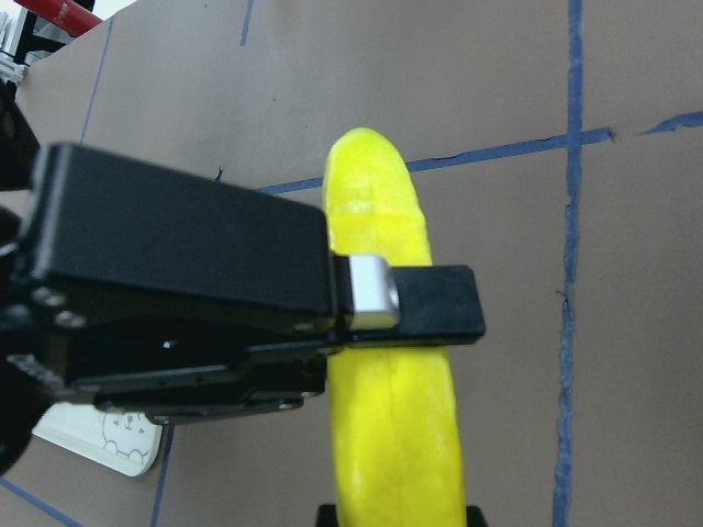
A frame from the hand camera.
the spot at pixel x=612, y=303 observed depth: 12 in.
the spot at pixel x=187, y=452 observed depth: 20 in.
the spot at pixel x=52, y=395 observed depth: 5 in.
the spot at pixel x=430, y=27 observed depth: 18 in.
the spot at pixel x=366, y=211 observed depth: 6 in.
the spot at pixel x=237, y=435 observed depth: 19 in.
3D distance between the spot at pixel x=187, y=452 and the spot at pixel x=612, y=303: 17 in.
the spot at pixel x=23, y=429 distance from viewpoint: 5 in.
